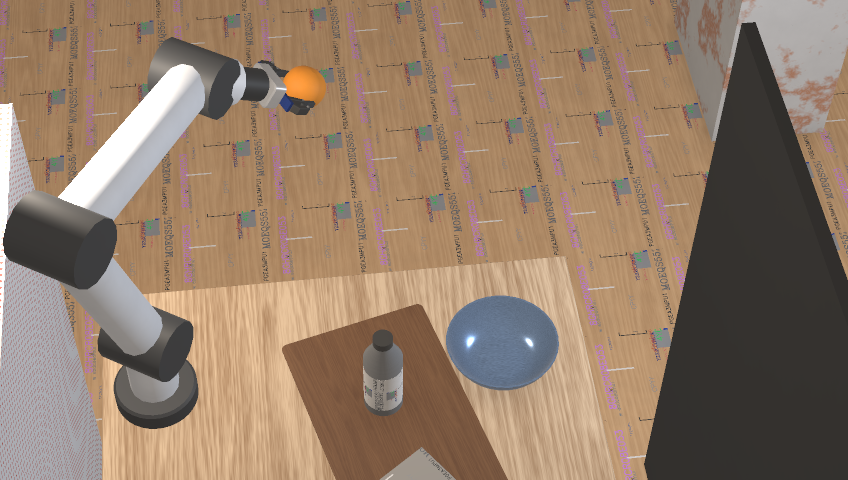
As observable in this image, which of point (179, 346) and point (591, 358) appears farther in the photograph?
point (591, 358)

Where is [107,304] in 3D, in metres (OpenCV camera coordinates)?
(-0.413, 0.084, 2.152)

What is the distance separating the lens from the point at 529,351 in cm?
254.3

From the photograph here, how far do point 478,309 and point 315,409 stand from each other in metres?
0.297

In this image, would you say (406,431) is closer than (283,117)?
Yes

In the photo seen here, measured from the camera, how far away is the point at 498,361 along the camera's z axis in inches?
99.74

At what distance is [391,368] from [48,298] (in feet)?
1.716

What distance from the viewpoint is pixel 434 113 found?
3833 millimetres

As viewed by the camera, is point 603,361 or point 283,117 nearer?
point 603,361

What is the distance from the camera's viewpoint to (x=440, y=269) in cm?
264.9

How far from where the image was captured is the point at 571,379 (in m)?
2.519

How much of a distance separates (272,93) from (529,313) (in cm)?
51.9

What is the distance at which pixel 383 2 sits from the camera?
13.339ft

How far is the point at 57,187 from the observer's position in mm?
3678

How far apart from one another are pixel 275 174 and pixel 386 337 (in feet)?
4.600

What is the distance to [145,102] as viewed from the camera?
228.4cm

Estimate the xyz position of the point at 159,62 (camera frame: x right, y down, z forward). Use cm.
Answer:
(-38.4, -25.8, 239.4)
